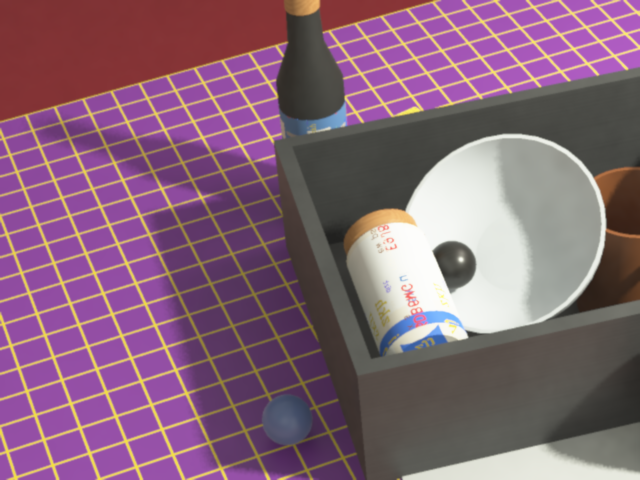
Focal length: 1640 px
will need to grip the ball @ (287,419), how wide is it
Around 0.04 m across.
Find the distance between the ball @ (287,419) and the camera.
1.28 m from the camera.
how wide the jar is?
About 0.06 m, judging by the image.
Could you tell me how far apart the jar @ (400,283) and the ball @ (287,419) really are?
About 0.14 m apart.
